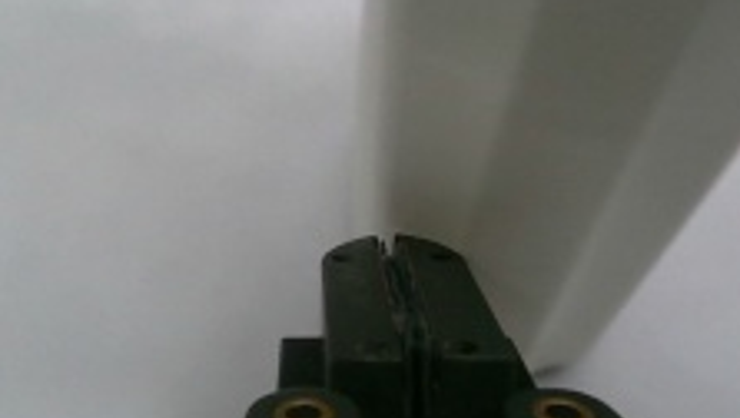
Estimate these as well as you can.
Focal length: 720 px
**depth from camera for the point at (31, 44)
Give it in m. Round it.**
It's roughly 0.18 metres from the lens.

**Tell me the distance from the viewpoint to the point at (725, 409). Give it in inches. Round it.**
The depth is 5 inches.

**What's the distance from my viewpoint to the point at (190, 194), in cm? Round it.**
It's about 15 centimetres away.

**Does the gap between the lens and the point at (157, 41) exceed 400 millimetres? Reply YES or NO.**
NO

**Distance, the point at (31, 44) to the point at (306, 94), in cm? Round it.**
Straight line: 7 centimetres.

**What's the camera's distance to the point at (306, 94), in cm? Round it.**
17 centimetres, roughly.

